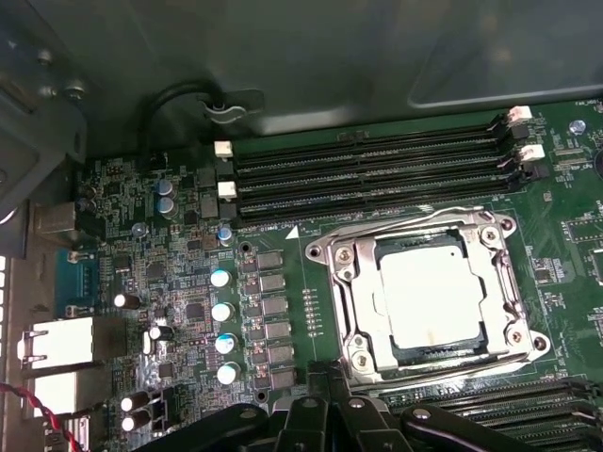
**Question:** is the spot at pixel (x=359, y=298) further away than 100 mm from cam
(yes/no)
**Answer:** yes

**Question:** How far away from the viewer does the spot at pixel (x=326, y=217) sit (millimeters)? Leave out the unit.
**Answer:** 181

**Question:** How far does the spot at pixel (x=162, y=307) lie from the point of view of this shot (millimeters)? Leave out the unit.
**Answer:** 170

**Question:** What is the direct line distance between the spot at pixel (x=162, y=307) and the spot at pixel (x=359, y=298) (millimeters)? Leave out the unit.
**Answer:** 90

